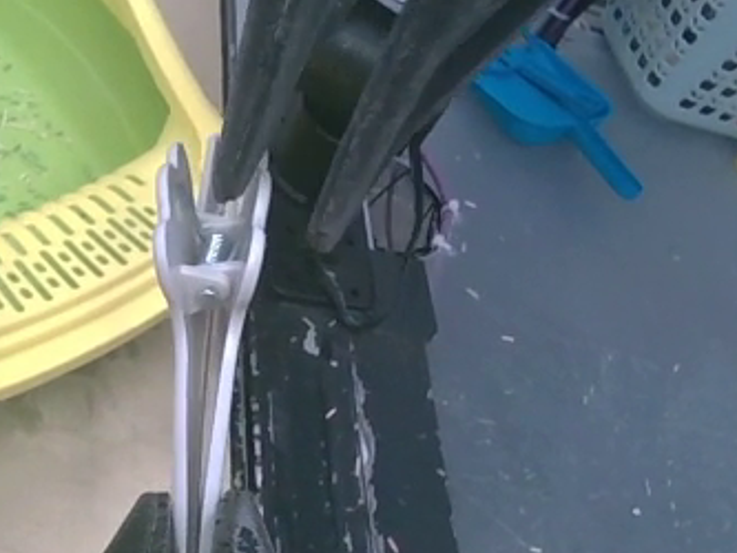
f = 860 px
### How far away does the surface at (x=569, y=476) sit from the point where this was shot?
about 52.2 centimeters

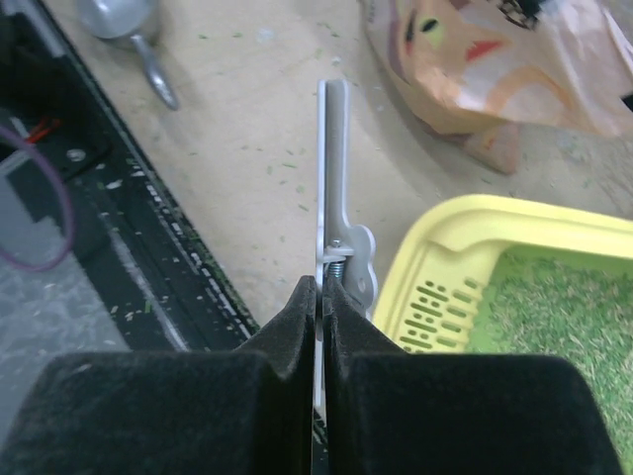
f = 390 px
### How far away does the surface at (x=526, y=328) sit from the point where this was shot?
about 36.5 centimeters

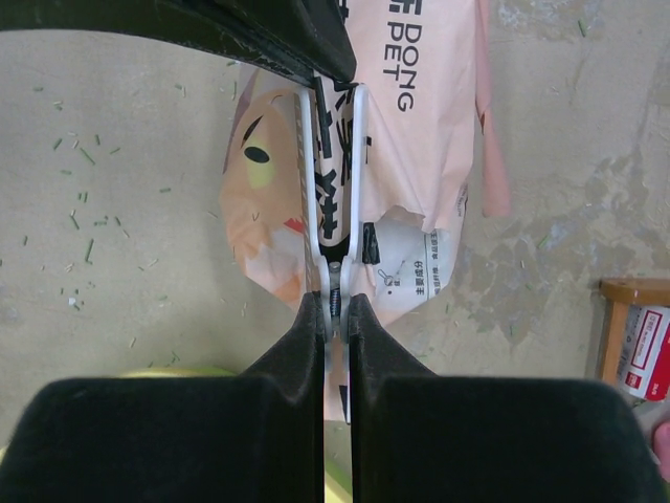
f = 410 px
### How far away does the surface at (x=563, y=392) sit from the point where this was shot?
about 3.4 centimeters

